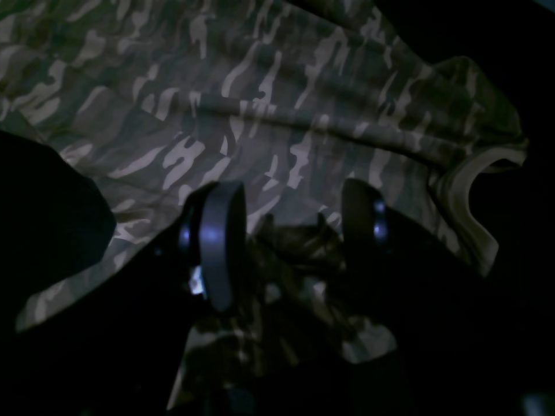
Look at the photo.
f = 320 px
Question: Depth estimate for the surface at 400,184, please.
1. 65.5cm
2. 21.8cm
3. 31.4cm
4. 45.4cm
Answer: 3. 31.4cm

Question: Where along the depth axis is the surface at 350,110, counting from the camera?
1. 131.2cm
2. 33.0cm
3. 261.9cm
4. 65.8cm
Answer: 2. 33.0cm

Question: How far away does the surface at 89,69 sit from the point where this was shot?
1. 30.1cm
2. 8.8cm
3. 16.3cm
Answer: 1. 30.1cm

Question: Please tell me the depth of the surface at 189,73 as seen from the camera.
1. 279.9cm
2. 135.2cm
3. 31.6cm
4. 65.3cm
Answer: 3. 31.6cm

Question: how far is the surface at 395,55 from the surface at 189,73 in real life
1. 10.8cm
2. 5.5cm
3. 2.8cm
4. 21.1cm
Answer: 4. 21.1cm

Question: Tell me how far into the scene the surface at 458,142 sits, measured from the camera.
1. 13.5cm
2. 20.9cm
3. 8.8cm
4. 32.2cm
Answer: 4. 32.2cm

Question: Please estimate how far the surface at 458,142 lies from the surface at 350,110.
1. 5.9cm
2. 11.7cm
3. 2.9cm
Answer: 2. 11.7cm

